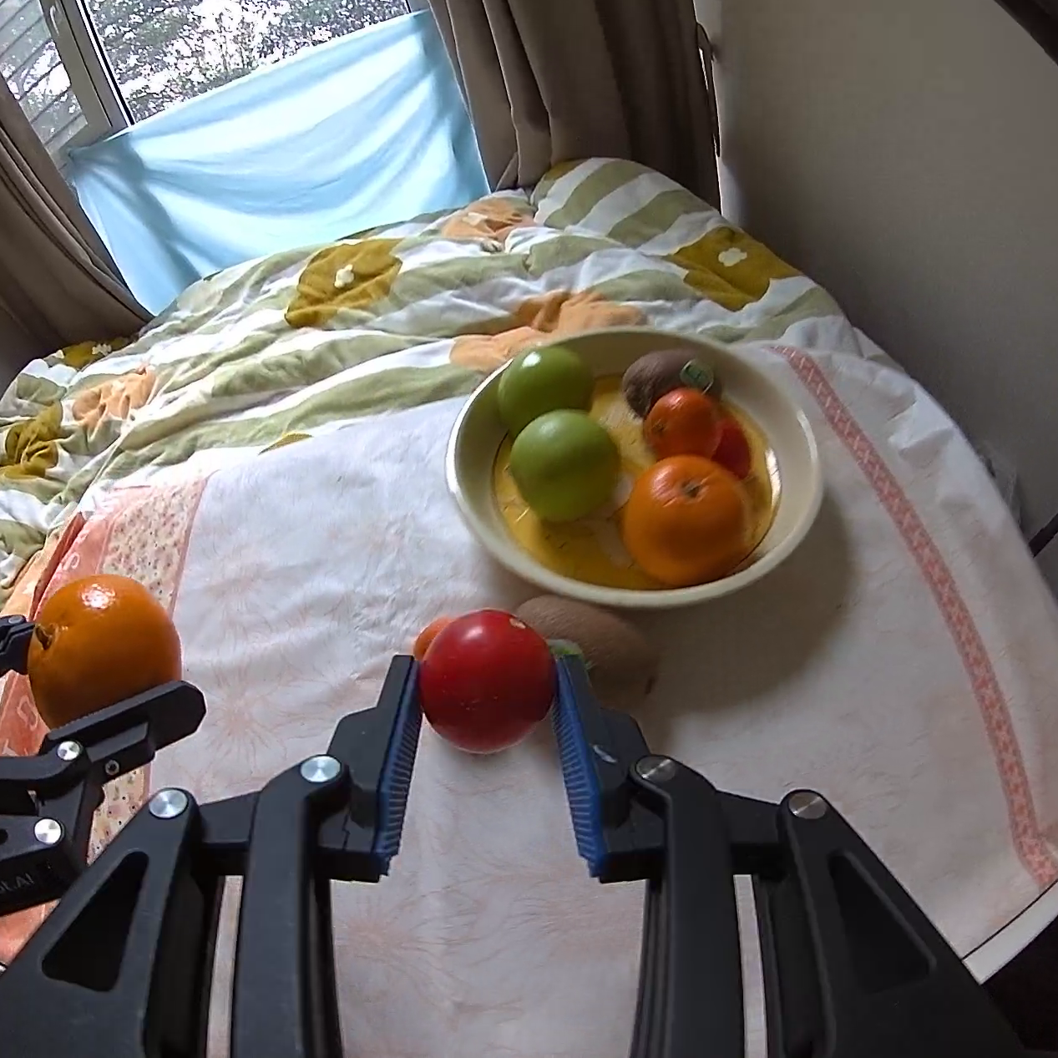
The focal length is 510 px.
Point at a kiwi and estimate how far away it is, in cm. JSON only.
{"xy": [619, 656], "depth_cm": 18.6}
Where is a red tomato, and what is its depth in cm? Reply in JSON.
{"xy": [489, 671], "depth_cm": 10.4}
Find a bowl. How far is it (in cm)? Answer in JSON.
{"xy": [609, 351], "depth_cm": 31.0}
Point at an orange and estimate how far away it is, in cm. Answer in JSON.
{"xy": [684, 517], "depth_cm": 19.8}
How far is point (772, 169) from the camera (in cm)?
77.6
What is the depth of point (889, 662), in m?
0.18
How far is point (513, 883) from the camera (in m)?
0.17
